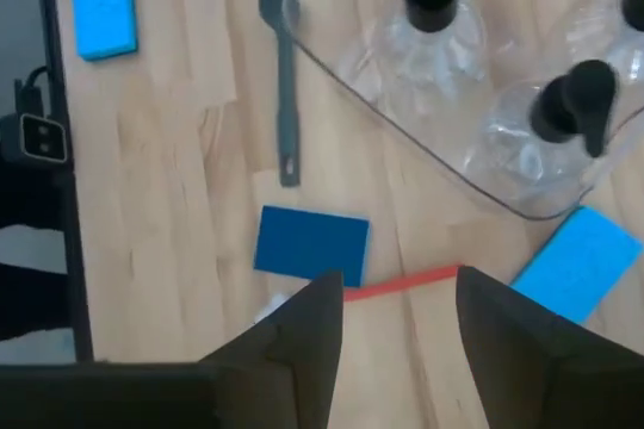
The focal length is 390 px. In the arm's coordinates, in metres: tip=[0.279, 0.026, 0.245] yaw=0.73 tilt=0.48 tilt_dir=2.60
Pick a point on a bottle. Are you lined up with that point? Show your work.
Bottle: at (630, 33)
Where the gripper would land: (419, 262)
Offset right in the image ~ 0.118 m
Offset up in the image ~ 0.127 m
Image right, in the arm's axes = (cos(yaw), sin(yaw)) = (cos(0.73), sin(0.73)) = (0.745, 0.667)
Image up, in the arm's axes = (-sin(yaw), cos(yaw)) = (-0.667, 0.745)
Move = offset right * image right + offset up * image up = 0.118 * (0.745, 0.667) + 0.127 * (-0.667, 0.745) = (0.003, 0.173) m
New position = tip + move = (0.279, 0.026) + (0.003, 0.173) = (0.282, 0.199) m
Length of the move = sqrt(0.003**2 + 0.173**2) = 0.173 m
Lined up (within 0.02 m)? 0.173 >= 0.02, so no
